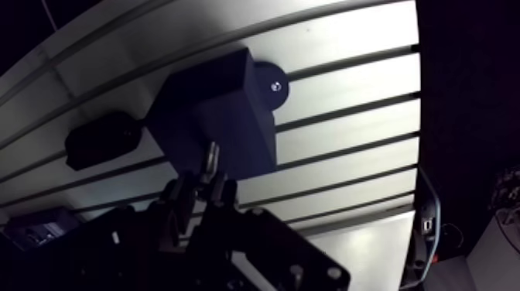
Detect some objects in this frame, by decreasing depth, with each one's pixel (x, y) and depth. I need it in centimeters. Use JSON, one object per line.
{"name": "black round object", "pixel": [272, 81], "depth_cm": 24.0}
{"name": "dark blue box", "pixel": [221, 100], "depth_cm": 18.4}

